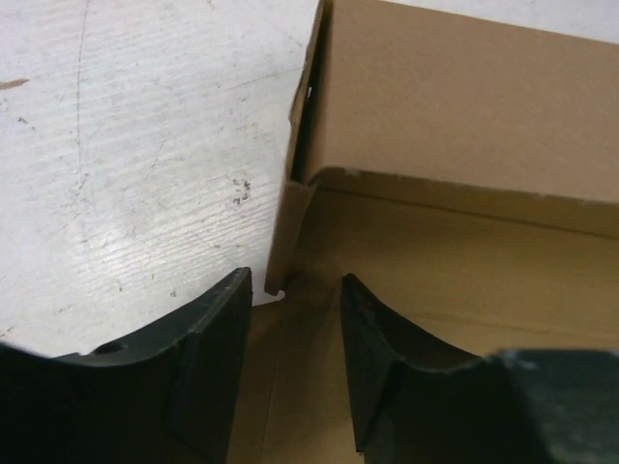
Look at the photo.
is the camera less than 10 inches away from the spot at x=291, y=68
yes
What depth would a depth sensor at the camera report for the spot at x=222, y=188? A rough figure will do. Don't use digits.
seven inches
Is the spot at x=224, y=187 more remote from the camera than the spot at x=168, y=431?
yes
Tell me the distance from the viewpoint to the spot at x=481, y=240. A rough figure will do. Don't use digits.
seven inches
Need depth of the spot at x=127, y=189 from the camera. A rough figure will do. Don't use digits.
seven inches
